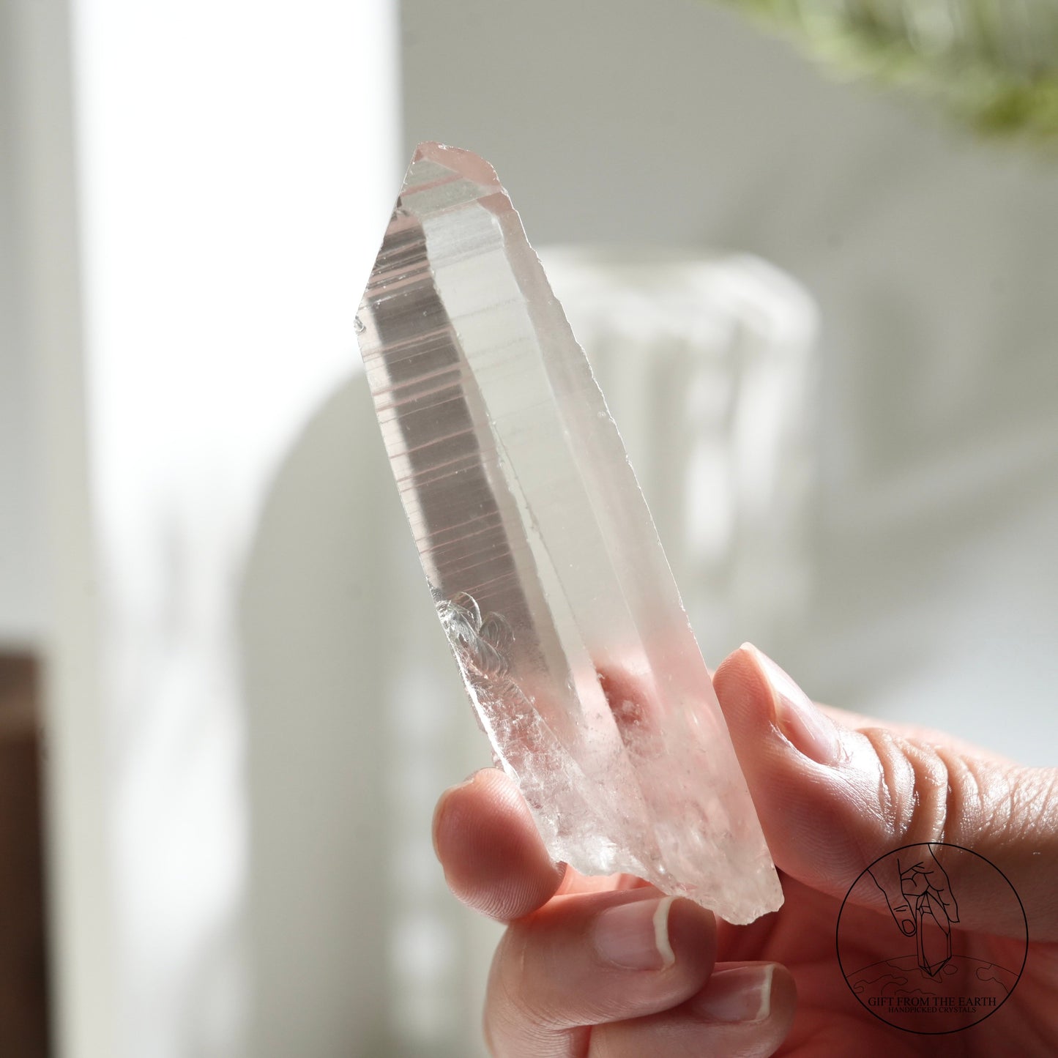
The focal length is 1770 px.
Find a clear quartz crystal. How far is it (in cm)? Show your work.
Position in the image: (547, 550)
Edge pixels: (415, 154), (732, 920)
Apparent span = sqrt((732 - 415)**2 + (920 - 154)**2) = 829 px
True span ~ 9.5 cm
Depth = focal length * true span / apparent span = 1770 * 9.5 / 829 = 20.3 cm
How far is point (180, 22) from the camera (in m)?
0.291
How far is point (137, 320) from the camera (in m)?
0.285
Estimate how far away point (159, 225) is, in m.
0.289
